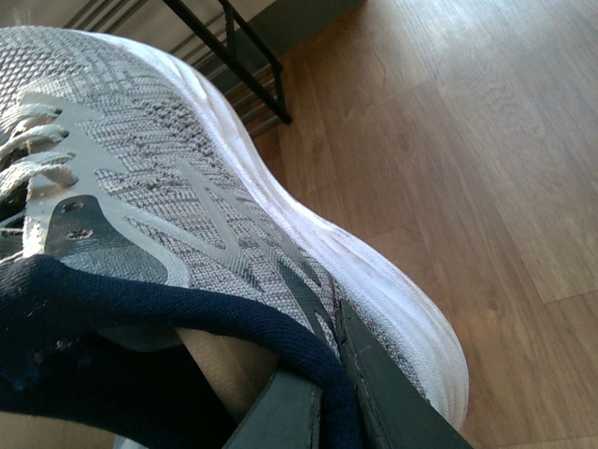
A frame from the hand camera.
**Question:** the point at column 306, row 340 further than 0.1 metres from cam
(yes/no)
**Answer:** no

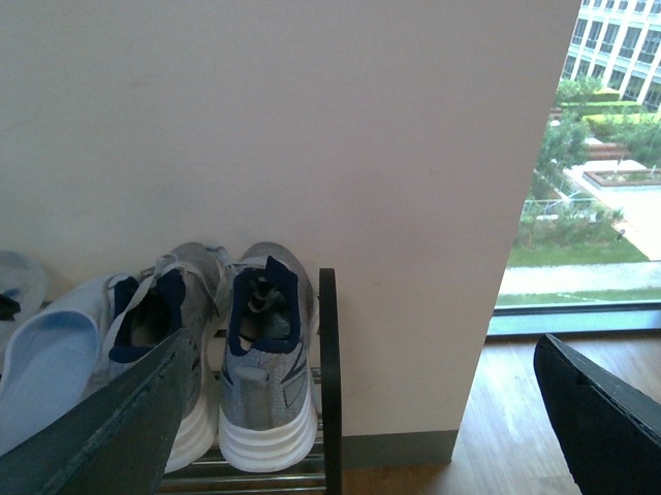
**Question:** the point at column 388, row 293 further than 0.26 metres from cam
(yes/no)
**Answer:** yes

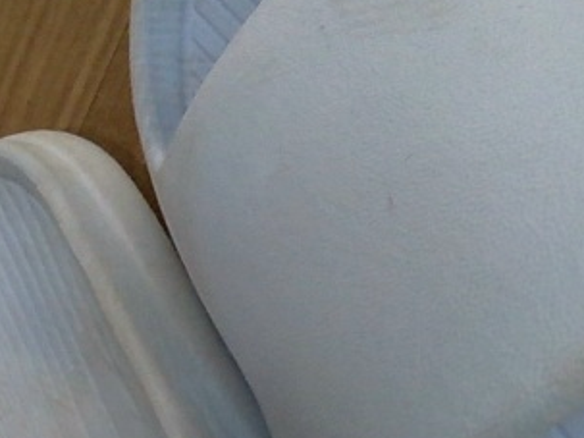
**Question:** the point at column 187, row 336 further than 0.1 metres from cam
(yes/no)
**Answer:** yes

